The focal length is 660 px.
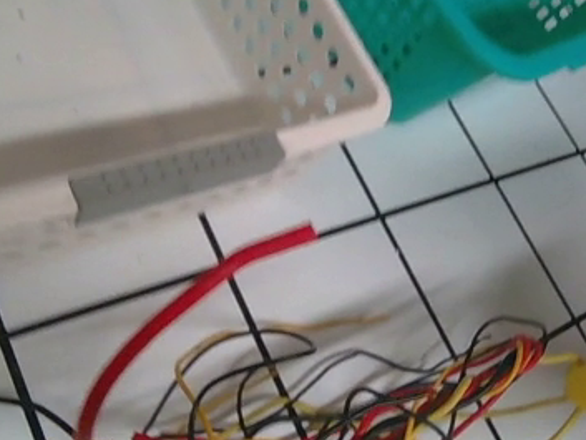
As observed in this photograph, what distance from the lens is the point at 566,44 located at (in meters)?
0.321

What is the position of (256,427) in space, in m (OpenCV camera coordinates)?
(-0.015, 0.089, 0.278)

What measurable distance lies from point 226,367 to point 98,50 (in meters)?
0.167

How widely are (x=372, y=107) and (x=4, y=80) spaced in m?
0.165

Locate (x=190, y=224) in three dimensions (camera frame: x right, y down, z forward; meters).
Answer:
(-0.048, 0.003, 0.308)

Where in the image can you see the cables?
[344, 425]

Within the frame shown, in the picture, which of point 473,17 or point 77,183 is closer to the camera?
point 77,183

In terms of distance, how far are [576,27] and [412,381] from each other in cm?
30.3

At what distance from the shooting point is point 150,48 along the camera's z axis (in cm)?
34.1

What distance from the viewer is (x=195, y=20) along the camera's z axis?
362mm

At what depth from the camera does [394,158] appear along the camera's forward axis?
0.386 meters

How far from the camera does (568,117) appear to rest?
48.4 centimetres

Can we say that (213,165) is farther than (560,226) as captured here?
No

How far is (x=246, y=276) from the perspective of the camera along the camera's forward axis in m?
0.309

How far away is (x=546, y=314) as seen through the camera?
383mm

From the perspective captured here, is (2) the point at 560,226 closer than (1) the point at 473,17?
Yes

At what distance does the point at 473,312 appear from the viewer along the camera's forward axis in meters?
0.360

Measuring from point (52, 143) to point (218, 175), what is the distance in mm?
107
